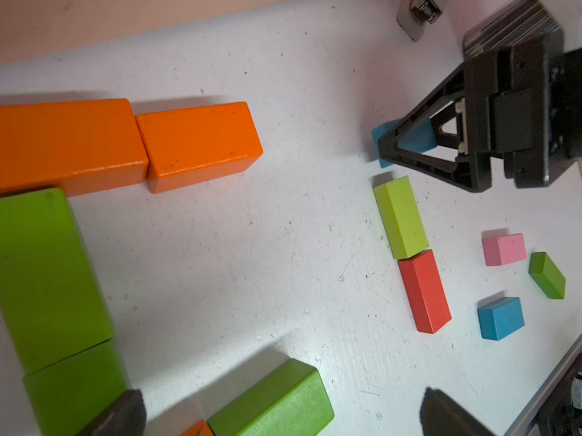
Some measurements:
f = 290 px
Horizontally, the blue block at (499, 315) is offset from the gripper to the right.
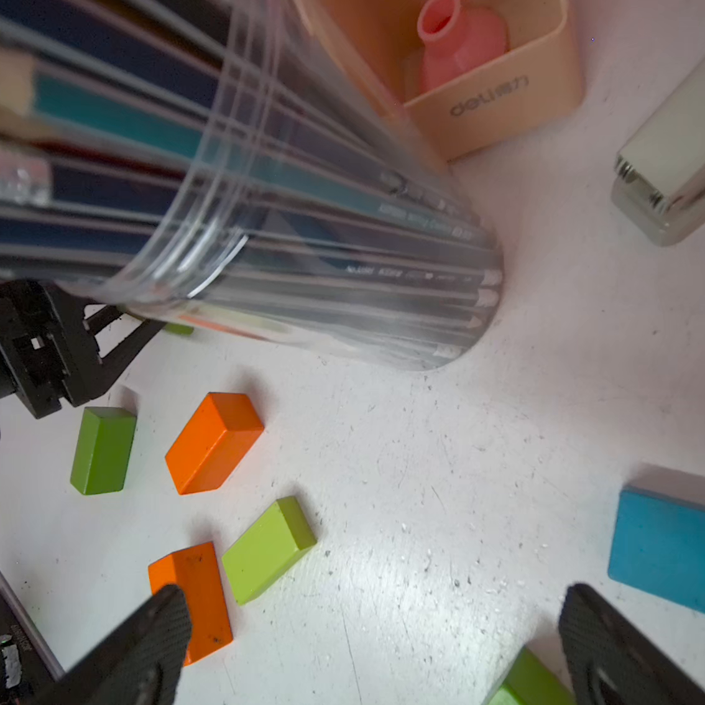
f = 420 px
Horizontally, the light green block at (272, 544) is offset from the gripper to the left.
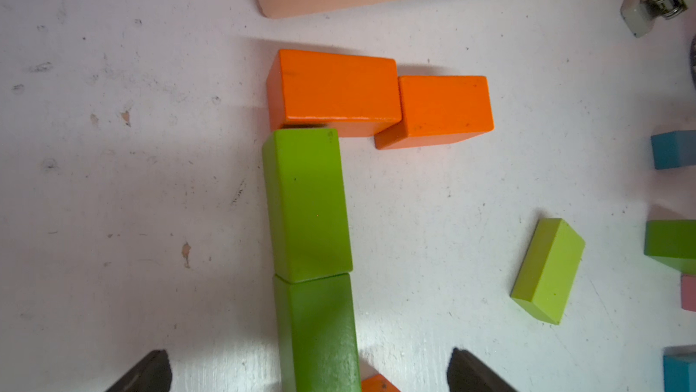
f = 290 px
Horizontally, the orange wooden block at (446, 104) is offset from the gripper to the right.
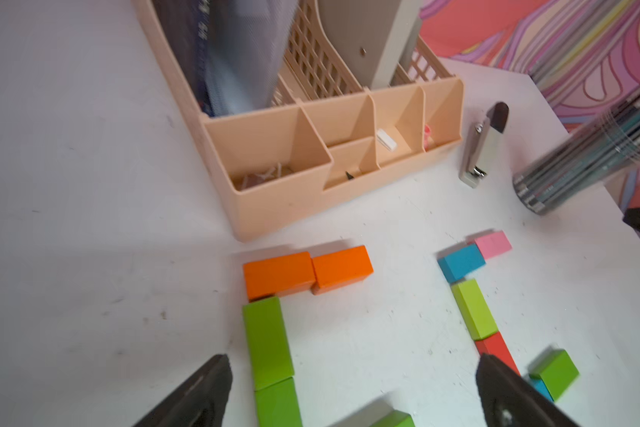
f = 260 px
Horizontally, the blue block at (465, 260) is offset from the gripper to the right.
